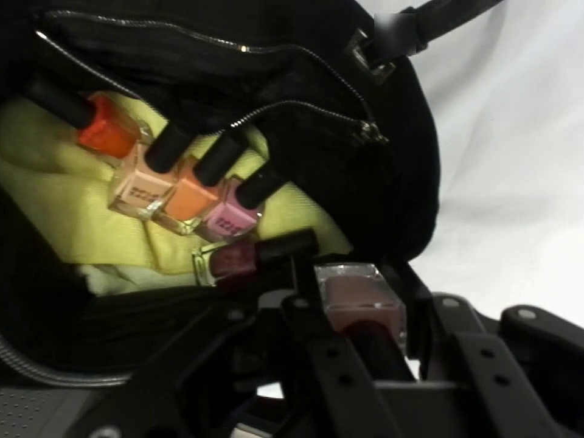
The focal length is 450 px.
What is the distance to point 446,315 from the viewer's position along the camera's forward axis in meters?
0.125

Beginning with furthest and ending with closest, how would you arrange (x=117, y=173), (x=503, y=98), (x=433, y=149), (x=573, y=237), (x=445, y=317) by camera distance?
(x=573, y=237) > (x=503, y=98) > (x=117, y=173) > (x=433, y=149) > (x=445, y=317)

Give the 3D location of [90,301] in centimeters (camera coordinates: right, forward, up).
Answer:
(-12.5, 26.9, -5.1)

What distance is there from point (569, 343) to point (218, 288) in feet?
0.669

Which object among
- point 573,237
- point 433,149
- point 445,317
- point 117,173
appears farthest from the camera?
point 573,237

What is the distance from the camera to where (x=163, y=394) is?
0.089 metres

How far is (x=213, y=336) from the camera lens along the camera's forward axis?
109mm

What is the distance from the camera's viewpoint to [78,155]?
0.275m

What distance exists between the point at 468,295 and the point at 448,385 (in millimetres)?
274

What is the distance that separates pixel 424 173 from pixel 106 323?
0.190 m

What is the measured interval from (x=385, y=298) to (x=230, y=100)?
15.8cm

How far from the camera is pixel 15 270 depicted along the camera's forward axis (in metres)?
0.213

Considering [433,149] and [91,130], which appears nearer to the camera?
[433,149]

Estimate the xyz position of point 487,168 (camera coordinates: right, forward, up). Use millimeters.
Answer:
(134, 315, 35)

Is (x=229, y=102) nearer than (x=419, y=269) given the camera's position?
Yes

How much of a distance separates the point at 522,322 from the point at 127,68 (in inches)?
8.46

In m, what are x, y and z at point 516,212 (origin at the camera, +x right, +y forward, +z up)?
(0.159, 0.325, 0.004)

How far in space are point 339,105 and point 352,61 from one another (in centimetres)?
2.7

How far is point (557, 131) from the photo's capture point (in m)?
0.304

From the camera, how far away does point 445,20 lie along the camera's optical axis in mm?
192

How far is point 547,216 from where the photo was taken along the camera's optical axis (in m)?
0.325

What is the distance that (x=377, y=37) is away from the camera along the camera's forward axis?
0.204 metres

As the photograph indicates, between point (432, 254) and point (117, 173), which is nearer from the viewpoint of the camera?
point (117, 173)
